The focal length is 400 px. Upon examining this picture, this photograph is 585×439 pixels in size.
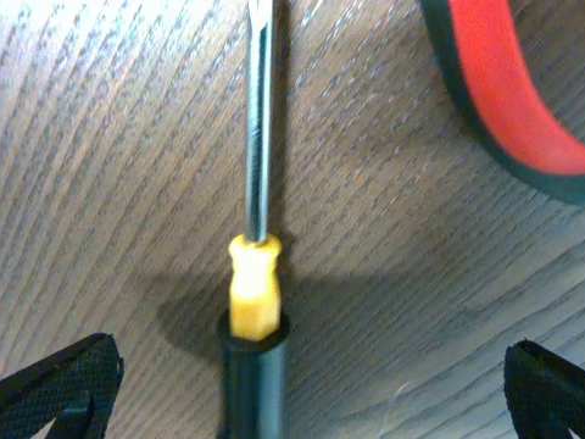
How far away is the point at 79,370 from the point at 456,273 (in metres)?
0.092

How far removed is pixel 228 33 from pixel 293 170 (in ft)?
0.100

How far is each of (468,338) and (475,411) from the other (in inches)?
1.56

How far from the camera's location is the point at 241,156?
0.088 m

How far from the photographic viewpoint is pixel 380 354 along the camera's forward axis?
12.1cm

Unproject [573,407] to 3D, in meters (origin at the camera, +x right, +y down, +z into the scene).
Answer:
(0.051, 0.034, 0.069)

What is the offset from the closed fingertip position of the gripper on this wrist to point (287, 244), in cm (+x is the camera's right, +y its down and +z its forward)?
(-0.5, -2.8, 0.5)

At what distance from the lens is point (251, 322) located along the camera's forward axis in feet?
0.342

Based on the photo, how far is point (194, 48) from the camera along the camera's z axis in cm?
7.6

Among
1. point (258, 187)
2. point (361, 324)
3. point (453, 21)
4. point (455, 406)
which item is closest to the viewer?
point (453, 21)

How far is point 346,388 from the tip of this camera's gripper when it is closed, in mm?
44

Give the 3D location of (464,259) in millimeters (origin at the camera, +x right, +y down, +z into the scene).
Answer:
(46, 10, 102)

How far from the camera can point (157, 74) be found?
0.079 metres

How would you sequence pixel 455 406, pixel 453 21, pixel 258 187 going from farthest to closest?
pixel 455 406 → pixel 258 187 → pixel 453 21

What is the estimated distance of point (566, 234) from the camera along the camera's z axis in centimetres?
9.8

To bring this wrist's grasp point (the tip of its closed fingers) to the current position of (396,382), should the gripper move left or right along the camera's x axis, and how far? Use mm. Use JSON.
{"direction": "right", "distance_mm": 30}

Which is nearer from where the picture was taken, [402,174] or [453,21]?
[453,21]

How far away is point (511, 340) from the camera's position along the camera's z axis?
0.117 meters

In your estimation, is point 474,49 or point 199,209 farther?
point 199,209

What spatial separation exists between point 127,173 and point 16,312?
5.8 centimetres

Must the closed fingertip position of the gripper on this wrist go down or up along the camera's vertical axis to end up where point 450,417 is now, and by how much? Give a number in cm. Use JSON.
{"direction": "down", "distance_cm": 3.7}

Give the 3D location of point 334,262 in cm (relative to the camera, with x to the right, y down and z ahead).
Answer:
(1.1, 1.1, 10.2)

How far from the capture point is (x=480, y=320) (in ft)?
0.371

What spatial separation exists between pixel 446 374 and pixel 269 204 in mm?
84

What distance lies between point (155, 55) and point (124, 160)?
0.024m

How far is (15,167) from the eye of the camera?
90mm
